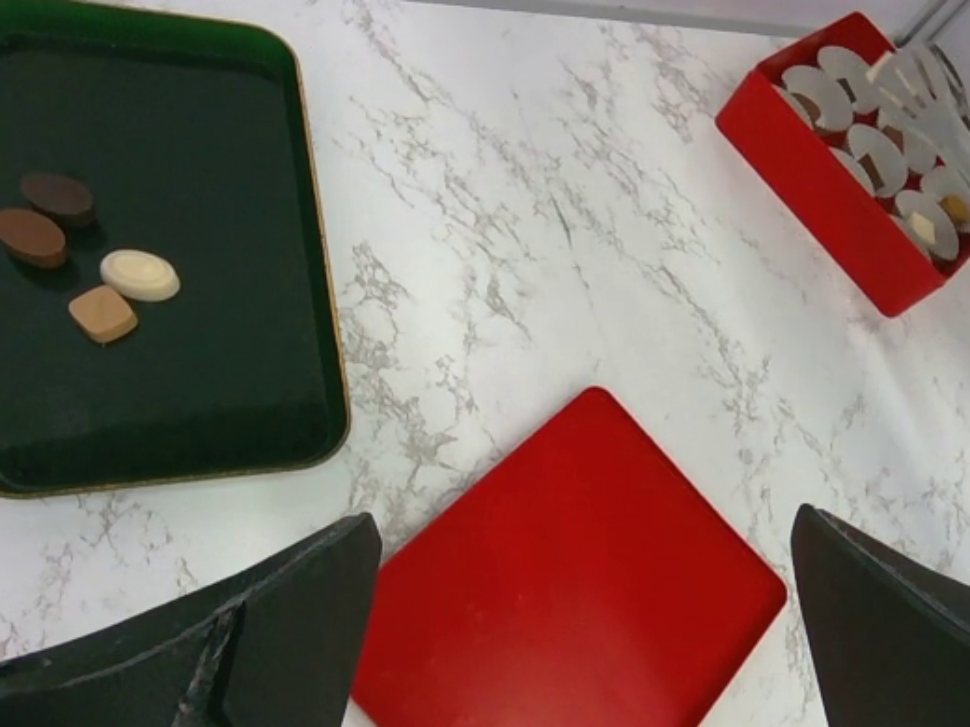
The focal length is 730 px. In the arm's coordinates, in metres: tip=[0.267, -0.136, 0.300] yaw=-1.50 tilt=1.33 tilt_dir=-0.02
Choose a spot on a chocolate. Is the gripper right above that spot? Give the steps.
Chocolate: at (32, 239)
Going straight down, the gripper lands at: (393, 682)
Gap right in the image ≈ -0.217 m
Gap up in the image ≈ 0.212 m
Image right, in the arm's axes = (cos(yaw), sin(yaw)) = (cos(-1.50), sin(-1.50)) = (0.071, -0.997)
Image up, in the arm's axes = (-sin(yaw), cos(yaw)) = (0.997, 0.071)
Move = gap right × image right + gap up × image up = -0.217 × (0.071, -0.997) + 0.212 × (0.997, 0.071) = (0.196, 0.231) m
New position = tip + move = (0.267, -0.136) + (0.196, 0.231) = (0.463, 0.095) m
Distance to move = √(0.196² + 0.231²) = 0.303 m
Lined up (within 0.02 m)? 0.303 ≥ 0.02, so no
